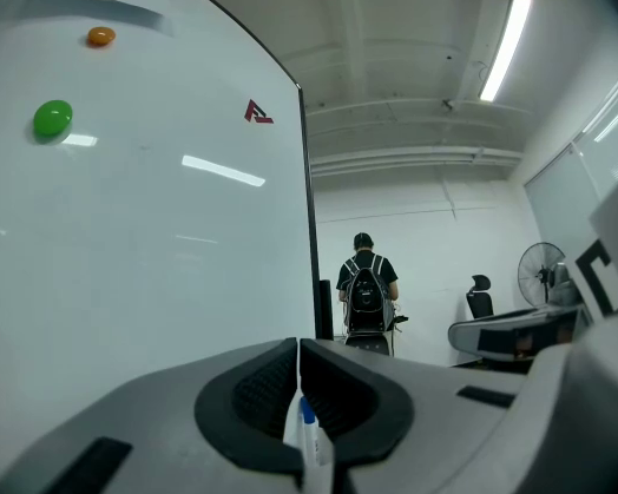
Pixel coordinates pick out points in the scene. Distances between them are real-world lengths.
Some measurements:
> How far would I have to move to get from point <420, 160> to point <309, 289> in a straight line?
The distance is about 284.6 centimetres.
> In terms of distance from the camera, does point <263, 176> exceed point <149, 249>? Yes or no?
yes
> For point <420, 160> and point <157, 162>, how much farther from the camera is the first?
211.0 centimetres more distance.
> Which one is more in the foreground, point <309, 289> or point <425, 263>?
Closer: point <309, 289>
